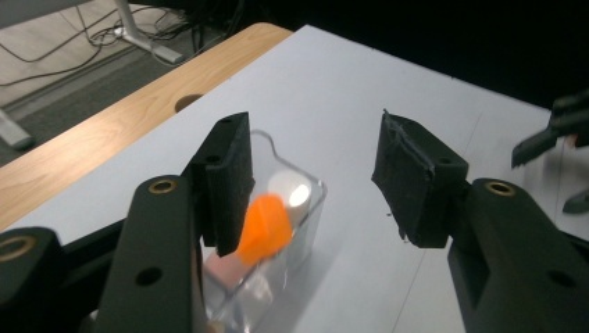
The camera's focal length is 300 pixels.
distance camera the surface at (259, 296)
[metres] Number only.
0.169
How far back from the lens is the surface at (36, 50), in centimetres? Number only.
148.9
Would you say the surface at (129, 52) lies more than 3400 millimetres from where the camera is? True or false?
false
